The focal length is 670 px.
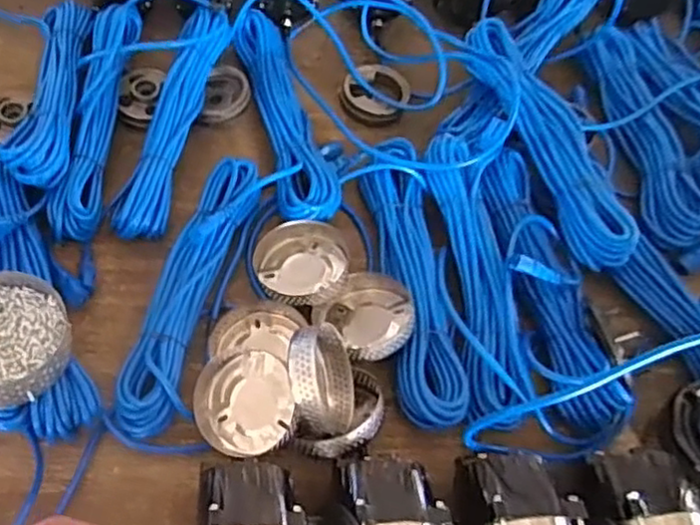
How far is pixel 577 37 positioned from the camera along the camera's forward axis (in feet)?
3.552

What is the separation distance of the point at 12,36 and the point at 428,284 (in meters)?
0.701

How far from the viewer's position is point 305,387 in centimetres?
61.8

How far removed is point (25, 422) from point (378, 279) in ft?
1.376

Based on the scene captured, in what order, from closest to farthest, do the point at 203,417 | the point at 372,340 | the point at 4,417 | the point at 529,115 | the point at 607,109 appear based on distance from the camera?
the point at 4,417
the point at 203,417
the point at 372,340
the point at 529,115
the point at 607,109

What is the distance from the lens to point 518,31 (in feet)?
3.485

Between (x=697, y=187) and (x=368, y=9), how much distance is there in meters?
0.481

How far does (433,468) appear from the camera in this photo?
2.297ft

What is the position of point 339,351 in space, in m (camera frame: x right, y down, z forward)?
(-0.018, 0.095, 0.718)

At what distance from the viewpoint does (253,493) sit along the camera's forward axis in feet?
1.873

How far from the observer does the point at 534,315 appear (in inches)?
31.76

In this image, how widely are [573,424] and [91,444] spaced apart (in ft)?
1.624

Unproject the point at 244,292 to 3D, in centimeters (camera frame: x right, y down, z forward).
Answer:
(-13.8, 3.9, 83.5)

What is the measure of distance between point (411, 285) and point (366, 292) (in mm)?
50

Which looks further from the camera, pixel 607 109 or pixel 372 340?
pixel 607 109

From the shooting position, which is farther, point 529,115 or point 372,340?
point 529,115

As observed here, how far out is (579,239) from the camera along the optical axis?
86.4 cm

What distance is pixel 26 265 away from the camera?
0.690 metres

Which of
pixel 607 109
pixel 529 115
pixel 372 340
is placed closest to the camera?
pixel 372 340

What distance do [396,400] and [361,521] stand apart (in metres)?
0.179

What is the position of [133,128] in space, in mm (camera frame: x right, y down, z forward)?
(-291, -179, 859)

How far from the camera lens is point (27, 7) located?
977 mm

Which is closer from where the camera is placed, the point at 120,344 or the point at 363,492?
the point at 363,492
